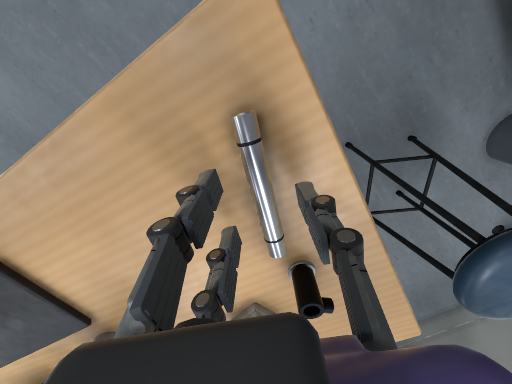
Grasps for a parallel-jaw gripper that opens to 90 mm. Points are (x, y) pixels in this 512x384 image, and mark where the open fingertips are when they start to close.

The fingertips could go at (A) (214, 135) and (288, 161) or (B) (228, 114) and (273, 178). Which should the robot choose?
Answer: A

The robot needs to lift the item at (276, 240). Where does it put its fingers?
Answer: [[240, 195], [285, 185]]

